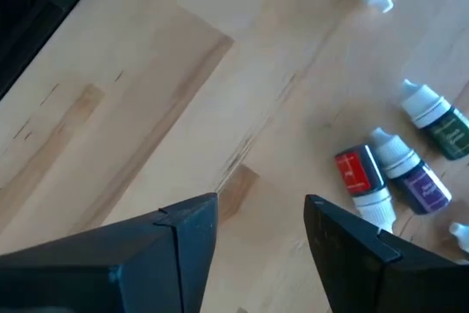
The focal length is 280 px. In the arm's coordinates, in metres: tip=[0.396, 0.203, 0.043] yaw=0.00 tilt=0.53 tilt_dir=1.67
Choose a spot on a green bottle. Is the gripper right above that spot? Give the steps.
Green bottle: at (438, 118)
Spot straight below the gripper: (262, 204)
Gap right in the image: about 0.088 m
Gap up in the image: about 0.043 m
Image right, in the arm's axes = (cos(yaw), sin(yaw)) = (cos(0.00), sin(0.00)) = (1.000, 0.000)
Image up, in the arm's axes = (-sin(yaw), cos(yaw)) = (0.000, 1.000)
Move = gap right * image right + gap up * image up = 0.088 * (1.000, 0.000) + 0.043 * (0.000, 1.000) = (0.088, 0.043) m
New position = tip + move = (0.396, 0.203) + (0.088, 0.043) = (0.484, 0.246) m
Length of the move = sqrt(0.088^2 + 0.043^2) = 0.098 m
Lined up (within 0.02 m)? 0.098 >= 0.02, so no
